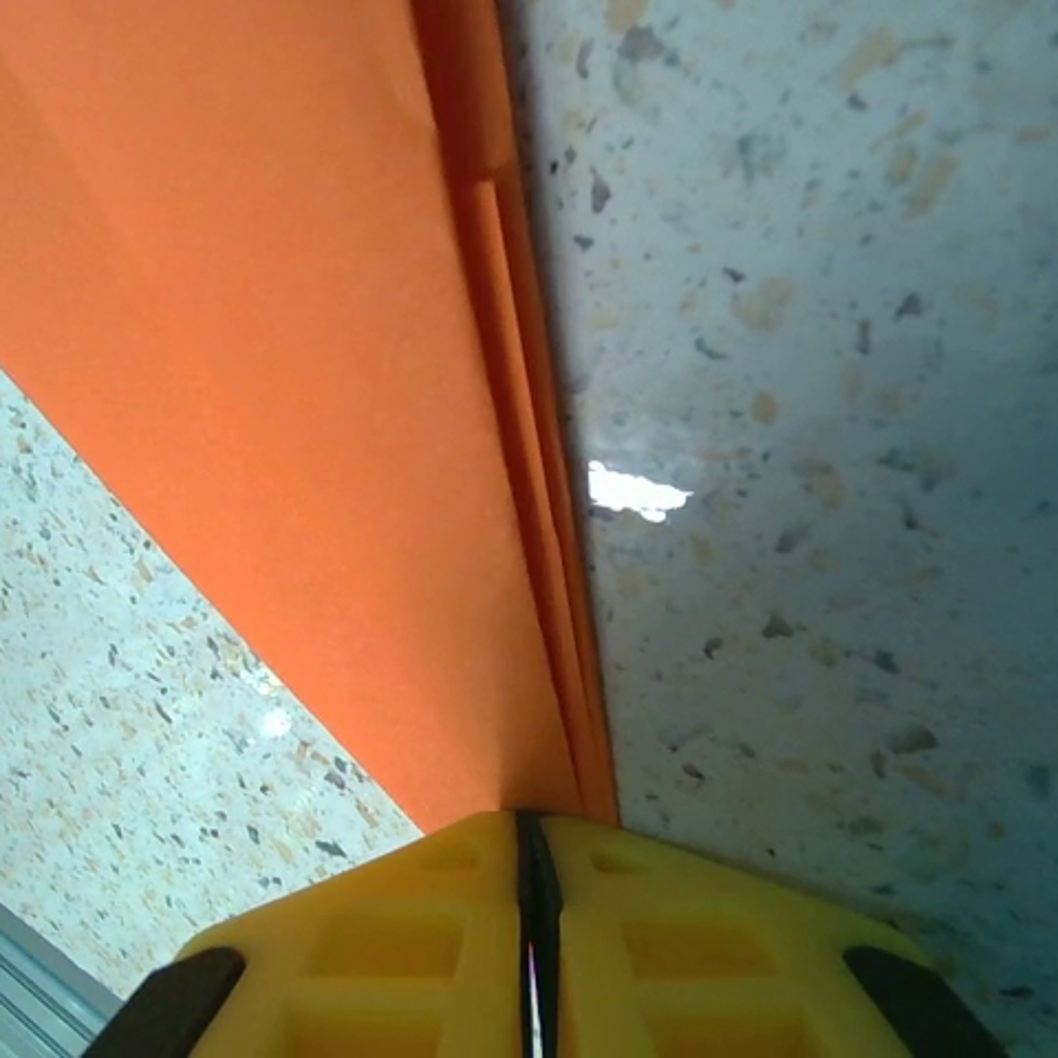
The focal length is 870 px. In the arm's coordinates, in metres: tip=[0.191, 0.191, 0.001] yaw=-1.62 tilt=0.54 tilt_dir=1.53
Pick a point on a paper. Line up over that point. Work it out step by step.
Paper: at (263, 331)
Going straight down, the gripper lands at: (543, 857)
Gap right in the image: about -0.028 m
Gap up in the image: about 0.055 m
Image right, in the arm's axes = (cos(yaw), sin(yaw)) = (cos(-1.62), sin(-1.62)) = (-0.049, -0.999)
Image up, in the arm's axes = (-sin(yaw), cos(yaw)) = (0.999, -0.049)
Move = gap right * image right + gap up * image up = -0.028 * (-0.049, -0.999) + 0.055 * (0.999, -0.049) = (0.056, 0.025) m
Target = tip + move = (0.191, 0.191) + (0.056, 0.025) = (0.247, 0.216) m
Length of the move = sqrt(0.056^2 + 0.025^2) = 0.061 m
Lined up to begin with (within 0.02 m)? 0.061 >= 0.02, so no
